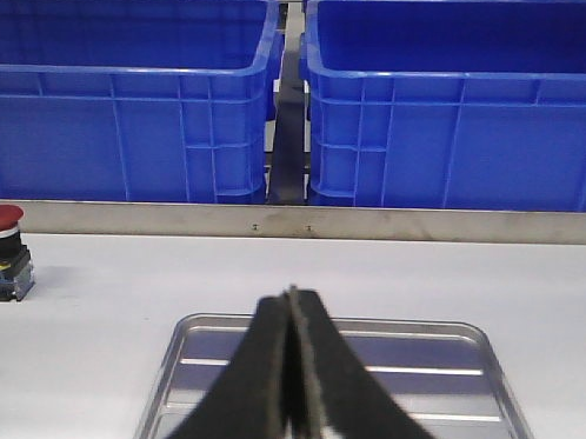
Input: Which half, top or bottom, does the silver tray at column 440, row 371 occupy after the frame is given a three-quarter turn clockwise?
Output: top
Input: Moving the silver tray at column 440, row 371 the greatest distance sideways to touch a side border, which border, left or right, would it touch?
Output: left
